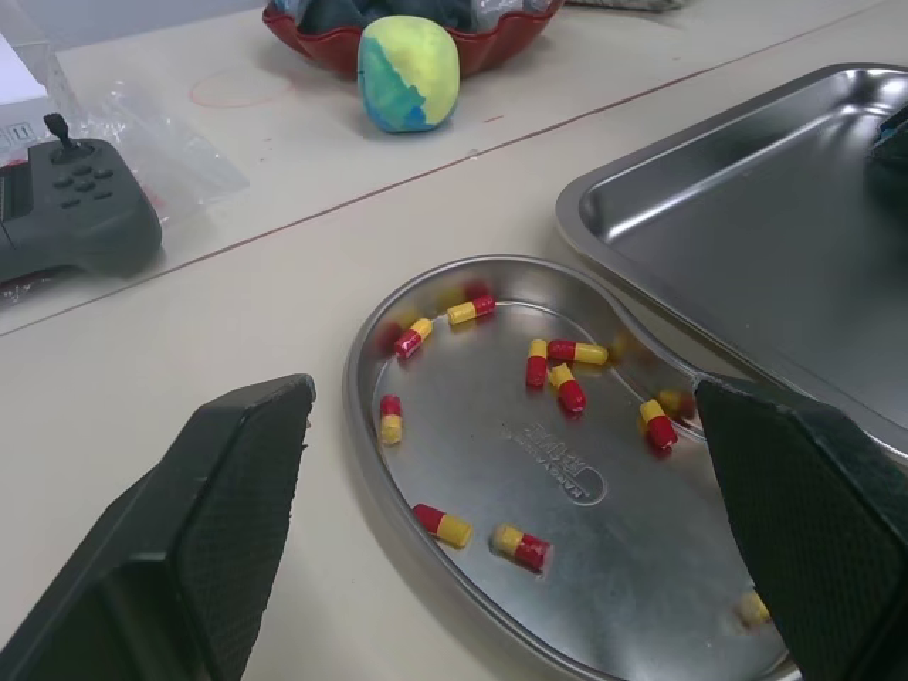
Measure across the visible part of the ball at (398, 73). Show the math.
Actual size ≈ 6.2 cm
Edge pixels: (358, 73), (458, 73)
Size in pixels = 458 − 358 = 100 px
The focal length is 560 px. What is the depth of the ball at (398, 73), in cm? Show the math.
Depth = focal length × actual size / size in pixels = 560 × 6.2 / 100 = 34.7 cm
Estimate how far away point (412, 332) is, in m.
0.227
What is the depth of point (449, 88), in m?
0.341
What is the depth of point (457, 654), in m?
0.147
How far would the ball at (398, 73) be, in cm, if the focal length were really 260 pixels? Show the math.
Depth = focal length × actual size / size in pixels = 260 × 6.2 / 100 = 16.1 cm
